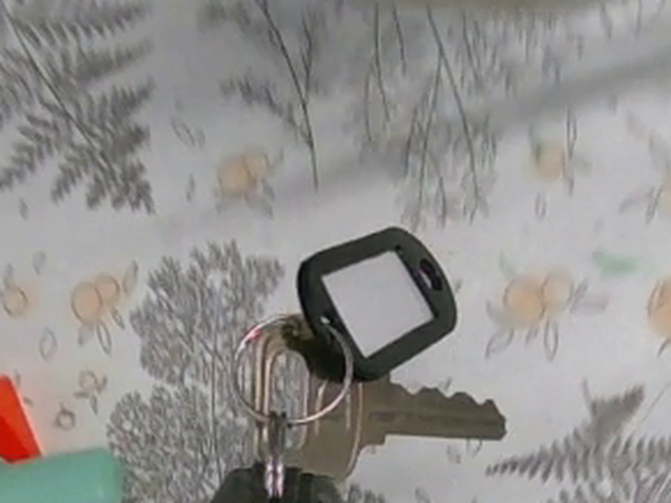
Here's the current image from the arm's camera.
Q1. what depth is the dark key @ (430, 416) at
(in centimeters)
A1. ~16.3 centimeters

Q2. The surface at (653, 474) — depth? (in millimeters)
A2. ~278 millimeters

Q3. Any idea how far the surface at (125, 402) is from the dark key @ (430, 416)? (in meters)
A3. ~0.160 meters

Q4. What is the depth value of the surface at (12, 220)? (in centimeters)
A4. ~31.4 centimeters

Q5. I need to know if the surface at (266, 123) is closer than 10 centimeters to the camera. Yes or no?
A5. no

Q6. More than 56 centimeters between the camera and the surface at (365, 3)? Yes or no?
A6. no

